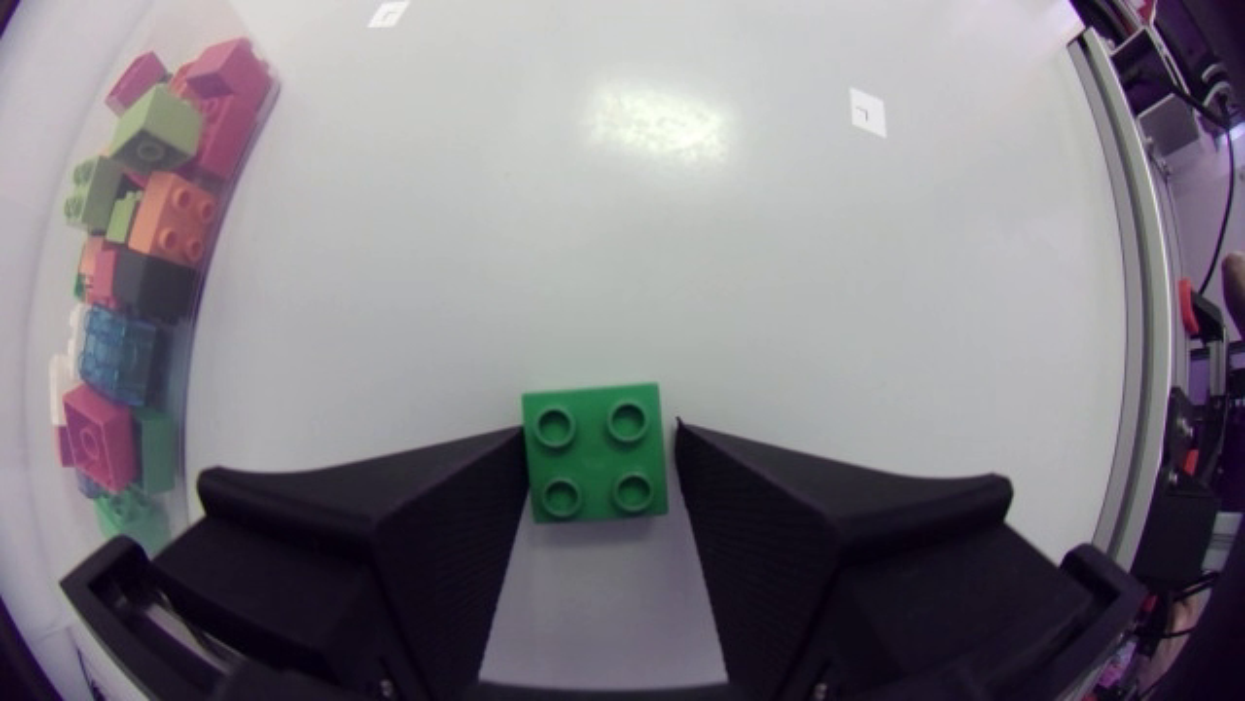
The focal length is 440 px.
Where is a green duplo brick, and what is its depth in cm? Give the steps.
Pixel: (594, 429)
Edges: (528, 459), (662, 448)
Apparent span = √((662 − 528)² + (459 − 448)²) = 134 px
Actual span ≈ 3.1 cm
Depth = focal length × actual span ÷ apparent span = 440 × 3.1 ÷ 134 = 10.2 cm
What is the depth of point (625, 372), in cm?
11.7
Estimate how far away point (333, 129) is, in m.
0.130
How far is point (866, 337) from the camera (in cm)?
11.7
